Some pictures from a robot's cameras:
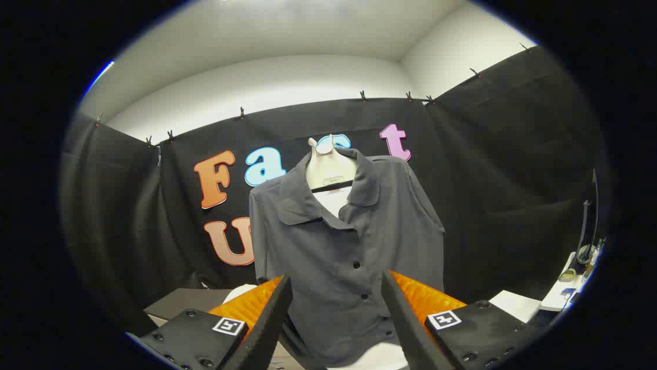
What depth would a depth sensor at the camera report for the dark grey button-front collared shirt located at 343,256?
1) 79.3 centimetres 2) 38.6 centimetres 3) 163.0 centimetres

2)

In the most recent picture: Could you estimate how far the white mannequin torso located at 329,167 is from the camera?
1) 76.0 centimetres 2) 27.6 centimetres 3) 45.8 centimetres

3)

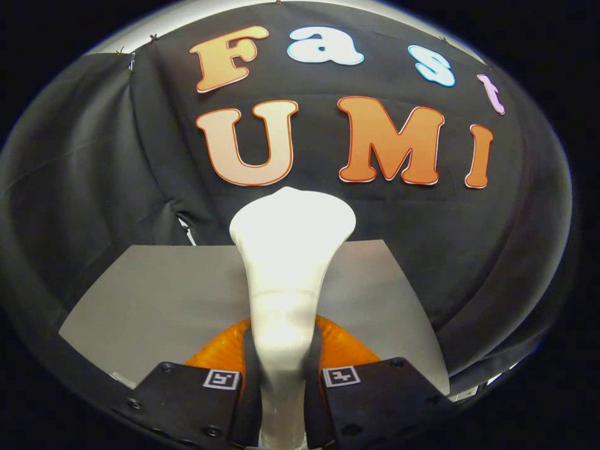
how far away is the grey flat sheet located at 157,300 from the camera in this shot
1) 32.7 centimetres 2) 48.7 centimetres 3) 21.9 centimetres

3)

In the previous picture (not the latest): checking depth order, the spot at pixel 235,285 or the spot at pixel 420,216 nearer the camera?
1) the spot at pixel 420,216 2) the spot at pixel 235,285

1)

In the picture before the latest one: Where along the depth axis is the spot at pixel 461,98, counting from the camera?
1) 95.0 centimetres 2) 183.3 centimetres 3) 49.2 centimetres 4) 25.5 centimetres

1)

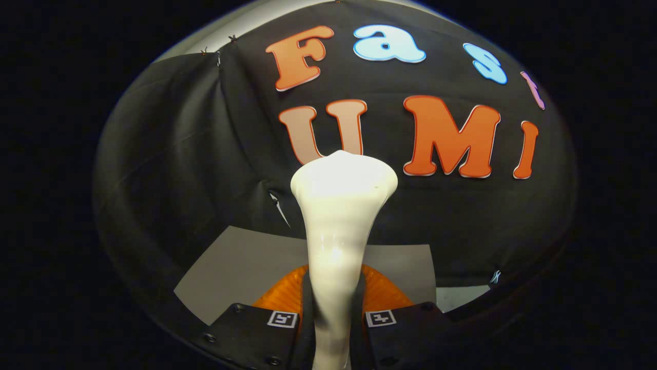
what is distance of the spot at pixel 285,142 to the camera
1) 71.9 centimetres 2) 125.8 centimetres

1)

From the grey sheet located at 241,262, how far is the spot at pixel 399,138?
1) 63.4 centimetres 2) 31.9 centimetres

1)

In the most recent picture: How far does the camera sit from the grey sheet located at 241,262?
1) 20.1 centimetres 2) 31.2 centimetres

2)

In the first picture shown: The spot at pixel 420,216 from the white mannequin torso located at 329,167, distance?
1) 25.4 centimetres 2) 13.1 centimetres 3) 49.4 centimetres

1)

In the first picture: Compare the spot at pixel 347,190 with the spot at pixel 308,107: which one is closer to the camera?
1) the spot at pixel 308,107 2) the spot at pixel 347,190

2)

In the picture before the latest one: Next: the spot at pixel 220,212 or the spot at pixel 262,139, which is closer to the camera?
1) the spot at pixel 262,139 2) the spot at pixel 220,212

1)

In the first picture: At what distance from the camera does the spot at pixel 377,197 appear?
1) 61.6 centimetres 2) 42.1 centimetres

2)

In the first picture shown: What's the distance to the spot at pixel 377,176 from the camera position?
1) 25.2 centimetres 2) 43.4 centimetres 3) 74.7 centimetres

2)

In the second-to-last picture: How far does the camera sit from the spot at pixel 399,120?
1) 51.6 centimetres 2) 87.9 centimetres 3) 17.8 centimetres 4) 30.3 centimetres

1)

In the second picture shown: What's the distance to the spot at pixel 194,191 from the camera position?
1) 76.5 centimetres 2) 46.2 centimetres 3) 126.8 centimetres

1)

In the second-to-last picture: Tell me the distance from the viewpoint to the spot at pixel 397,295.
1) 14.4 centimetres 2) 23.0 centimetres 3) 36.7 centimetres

2)

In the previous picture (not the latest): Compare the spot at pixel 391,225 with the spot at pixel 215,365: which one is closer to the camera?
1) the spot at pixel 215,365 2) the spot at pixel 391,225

1)

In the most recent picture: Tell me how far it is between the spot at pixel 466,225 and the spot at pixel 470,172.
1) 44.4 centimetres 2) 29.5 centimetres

2)

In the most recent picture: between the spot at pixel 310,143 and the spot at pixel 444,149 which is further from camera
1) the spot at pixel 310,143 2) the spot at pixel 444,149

1)

